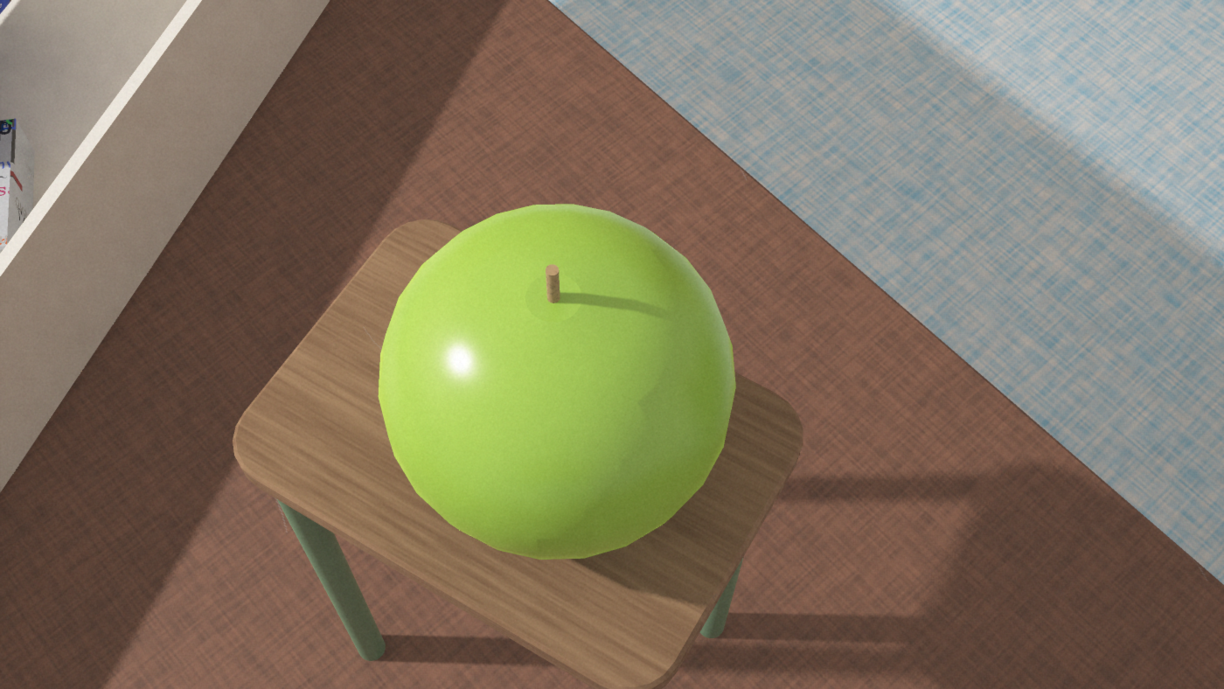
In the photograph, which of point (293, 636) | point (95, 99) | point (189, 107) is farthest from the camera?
point (95, 99)

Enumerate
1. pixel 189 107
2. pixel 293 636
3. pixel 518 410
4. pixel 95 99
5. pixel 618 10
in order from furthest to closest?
pixel 618 10 > pixel 95 99 > pixel 189 107 > pixel 293 636 > pixel 518 410

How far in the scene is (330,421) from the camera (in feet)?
1.081

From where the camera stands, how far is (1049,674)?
470mm

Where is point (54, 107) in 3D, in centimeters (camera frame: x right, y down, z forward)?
(-23.5, -10.0, 57.7)

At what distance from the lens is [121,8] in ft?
1.981

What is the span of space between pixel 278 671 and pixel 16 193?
218mm

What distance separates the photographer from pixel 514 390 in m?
0.260

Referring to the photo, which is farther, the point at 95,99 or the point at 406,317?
the point at 95,99

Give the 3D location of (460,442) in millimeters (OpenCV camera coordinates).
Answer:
(-29, 19, 264)

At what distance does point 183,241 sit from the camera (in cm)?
55.1

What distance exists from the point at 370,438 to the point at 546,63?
308 millimetres

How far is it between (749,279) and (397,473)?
0.252m

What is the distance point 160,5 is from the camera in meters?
0.605

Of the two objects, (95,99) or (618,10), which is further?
(618,10)

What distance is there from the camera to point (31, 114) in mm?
575

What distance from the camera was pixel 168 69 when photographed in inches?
19.93

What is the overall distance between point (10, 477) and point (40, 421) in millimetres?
23

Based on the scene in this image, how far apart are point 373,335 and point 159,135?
0.726 feet

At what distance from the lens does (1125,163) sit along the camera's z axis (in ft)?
5.193

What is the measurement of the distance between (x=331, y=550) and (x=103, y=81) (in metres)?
0.300

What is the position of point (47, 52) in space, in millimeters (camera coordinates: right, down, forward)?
(-244, -127, 592)

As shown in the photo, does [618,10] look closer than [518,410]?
No
